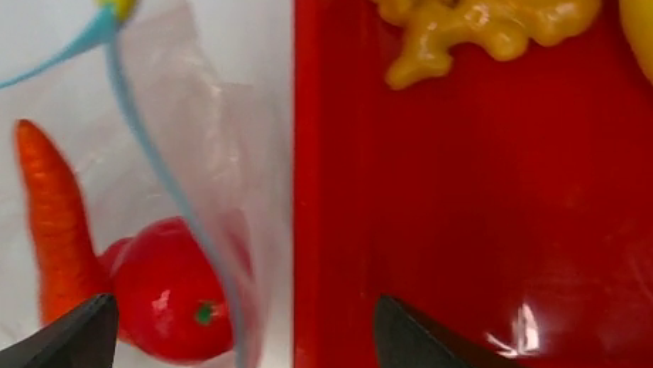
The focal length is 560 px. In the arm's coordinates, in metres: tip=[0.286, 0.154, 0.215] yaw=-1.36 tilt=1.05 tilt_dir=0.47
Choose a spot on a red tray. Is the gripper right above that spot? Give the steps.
Red tray: pixel (517, 198)
Where the gripper would land: (385, 307)
Offset right in the image ≈ 0.074 m
Offset up in the image ≈ 0.059 m
Image right, in the arm's axes = (cos(yaw), sin(yaw)) = (cos(-1.36), sin(-1.36)) = (0.209, -0.978)
Image up, in the arm's axes = (-sin(yaw), cos(yaw)) = (0.978, 0.209)
Move = offset right × image right + offset up × image up = 0.074 × (0.209, -0.978) + 0.059 × (0.978, 0.209) = (0.073, -0.060) m
New position = tip + move = (0.286, 0.154) + (0.073, -0.060) = (0.359, 0.094) m
Distance to move = √(0.073² + (-0.060)²) = 0.094 m
Lined up (within 0.02 m)? 0.094 ≥ 0.02, so no
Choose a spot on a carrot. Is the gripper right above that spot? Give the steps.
Carrot: pixel (71, 273)
Where the gripper would land: (385, 307)
Offset right in the image ≈ -0.115 m
Offset up in the image ≈ 0.016 m
Image right, in the arm's axes = (cos(yaw), sin(yaw)) = (cos(-1.36), sin(-1.36)) = (0.209, -0.978)
Image up, in the arm's axes = (-sin(yaw), cos(yaw)) = (0.978, 0.209)
Move = offset right × image right + offset up × image up = -0.115 × (0.209, -0.978) + 0.016 × (0.978, 0.209) = (-0.008, 0.116) m
New position = tip + move = (0.286, 0.154) + (-0.008, 0.116) = (0.278, 0.270) m
Distance to move = √((-0.008)² + 0.116²) = 0.116 m
Lined up (within 0.02 m)? 0.116 ≥ 0.02, so no
